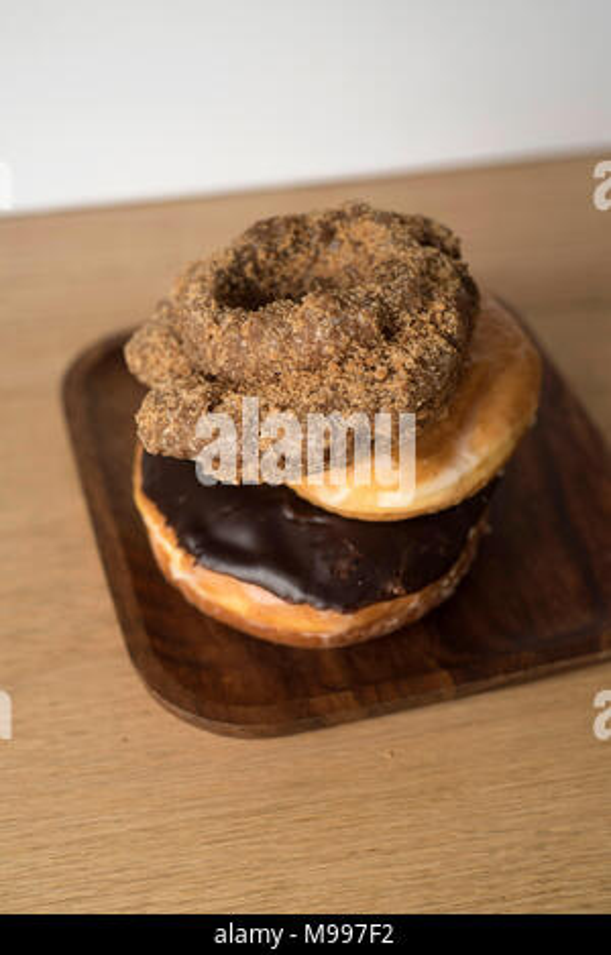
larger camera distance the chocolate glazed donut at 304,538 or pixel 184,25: pixel 184,25
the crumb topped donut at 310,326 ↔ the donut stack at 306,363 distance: 0.9 centimetres
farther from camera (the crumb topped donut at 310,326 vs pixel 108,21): pixel 108,21
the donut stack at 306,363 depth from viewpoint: 43.2 centimetres
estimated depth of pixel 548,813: 45.4 centimetres
